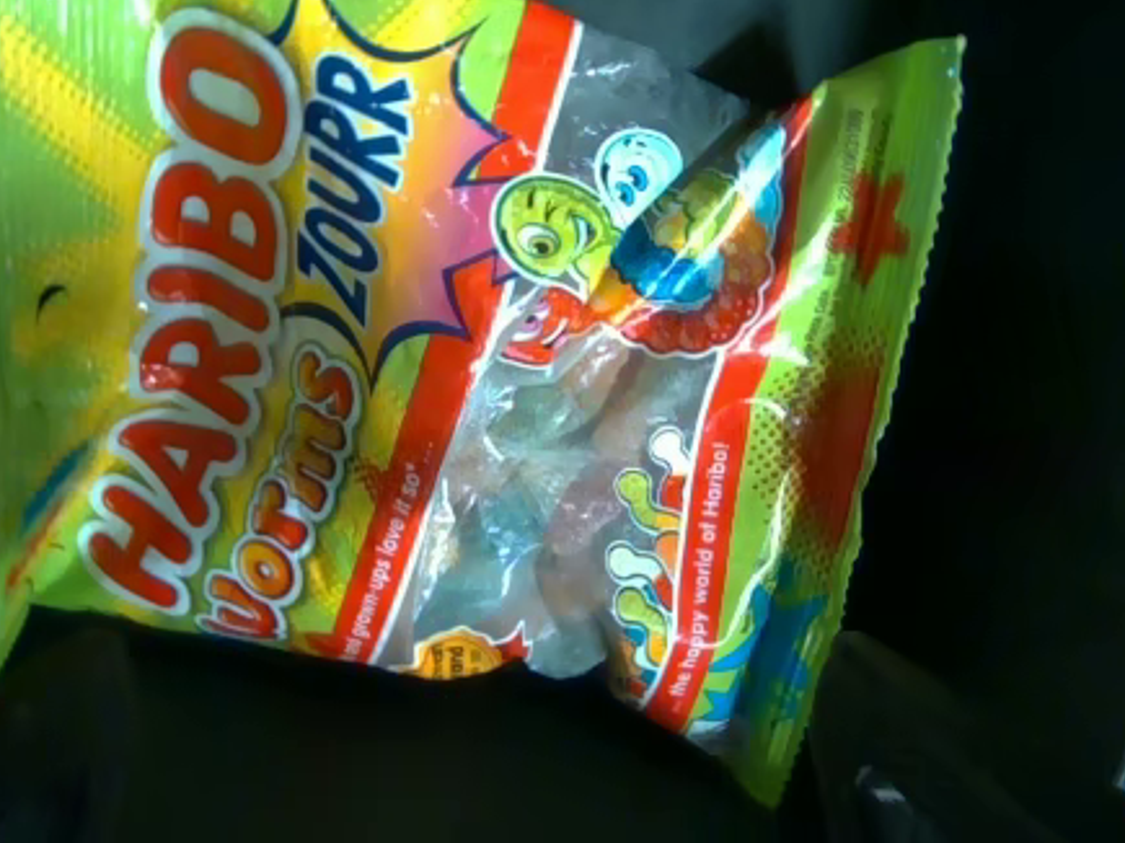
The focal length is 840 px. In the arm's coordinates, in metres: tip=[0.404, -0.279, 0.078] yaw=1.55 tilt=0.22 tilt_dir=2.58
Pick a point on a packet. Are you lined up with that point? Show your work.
Packet: pixel (440, 365)
Going straight down, the gripper lands at: (427, 495)
Gap right in the picture: about 0.002 m
Gap up in the picture: about 0.025 m
Picture right, in the arm's axes = (cos(yaw), sin(yaw)) = (cos(1.55), sin(1.55)) = (0.021, 1.000)
Picture up, in the arm's axes = (-sin(yaw), cos(yaw)) = (-1.000, 0.021)
Move = gap right * picture right + gap up * picture up = 0.002 * (0.021, 1.000) + 0.025 * (-1.000, 0.021) = (-0.025, 0.003) m
New position = tip + move = (0.404, -0.279) + (-0.025, 0.003) = (0.379, -0.276) m
Distance to move = sqrt((-0.025)^2 + 0.003^2) = 0.025 m
Lined up (within 0.02 m)? 0.025 >= 0.02, so no
